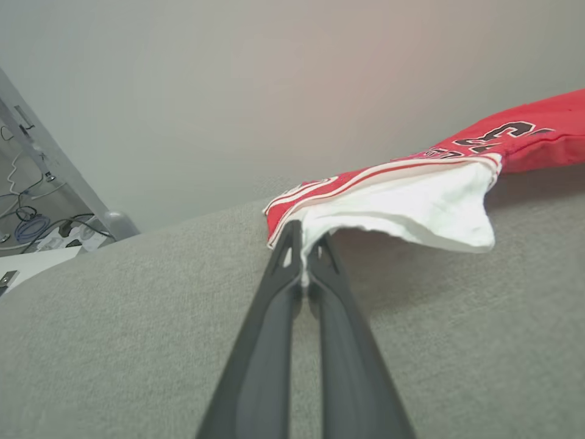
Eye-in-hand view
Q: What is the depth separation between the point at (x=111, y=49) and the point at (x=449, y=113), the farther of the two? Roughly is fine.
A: around 6 inches
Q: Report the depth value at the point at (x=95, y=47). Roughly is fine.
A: around 14 inches
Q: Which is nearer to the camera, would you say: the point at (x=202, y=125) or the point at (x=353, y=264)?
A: the point at (x=353, y=264)
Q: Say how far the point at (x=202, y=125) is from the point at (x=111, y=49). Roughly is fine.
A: around 6 inches
